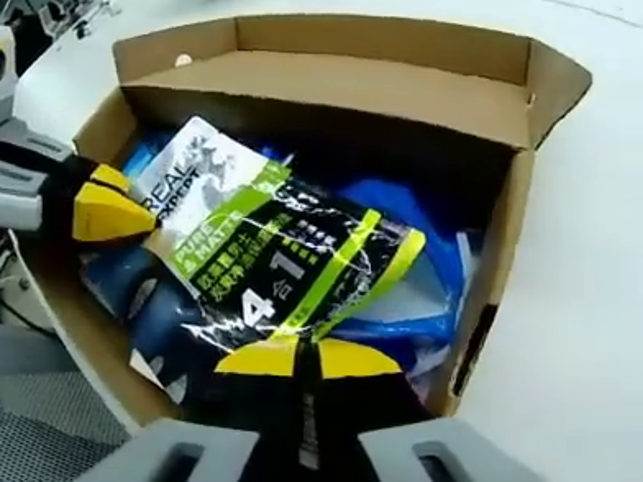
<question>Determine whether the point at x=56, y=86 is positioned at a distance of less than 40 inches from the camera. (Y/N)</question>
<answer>Y.</answer>
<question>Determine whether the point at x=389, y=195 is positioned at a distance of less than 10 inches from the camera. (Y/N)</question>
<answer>Y.</answer>
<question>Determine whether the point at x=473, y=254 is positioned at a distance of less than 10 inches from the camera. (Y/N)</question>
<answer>Y.</answer>
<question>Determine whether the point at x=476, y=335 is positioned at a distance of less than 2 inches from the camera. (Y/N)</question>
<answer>N.</answer>
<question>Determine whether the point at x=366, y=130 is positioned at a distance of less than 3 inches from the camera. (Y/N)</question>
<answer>N.</answer>
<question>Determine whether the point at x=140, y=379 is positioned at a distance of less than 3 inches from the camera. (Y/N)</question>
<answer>N.</answer>
